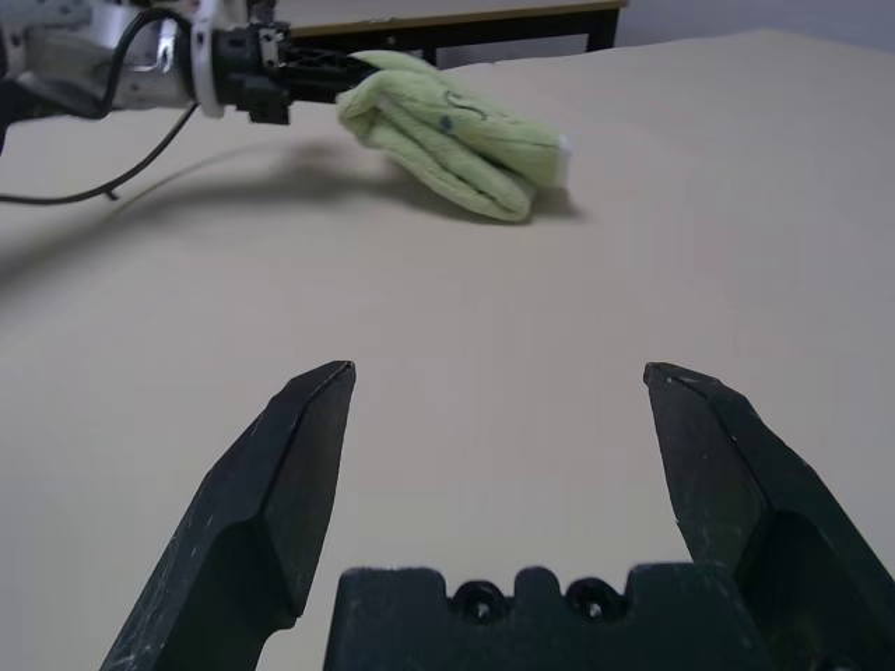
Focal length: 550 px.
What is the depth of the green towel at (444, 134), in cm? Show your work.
Real size ≈ 15.1 cm
Edges: (356, 88), (542, 186)
Size in pixels = √((542 − 356)² + (186 − 88)²) = 210 px
Depth = focal length × real size / size in pixels = 550 × 15.1 / 210 = 39.5 cm
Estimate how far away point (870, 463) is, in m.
0.235
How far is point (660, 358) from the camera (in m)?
0.285
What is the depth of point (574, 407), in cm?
25.6
